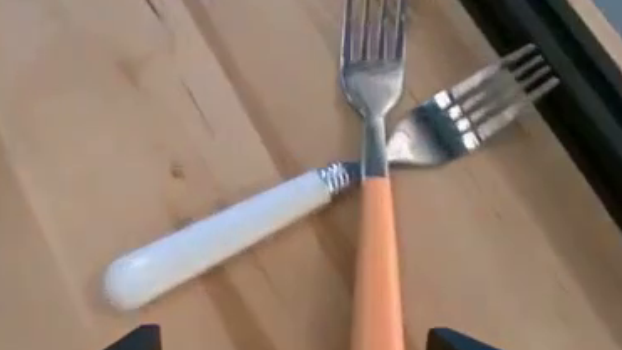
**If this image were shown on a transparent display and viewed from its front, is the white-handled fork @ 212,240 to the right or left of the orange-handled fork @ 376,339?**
left

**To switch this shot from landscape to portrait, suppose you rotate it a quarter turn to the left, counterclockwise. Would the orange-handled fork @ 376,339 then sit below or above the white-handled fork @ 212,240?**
above

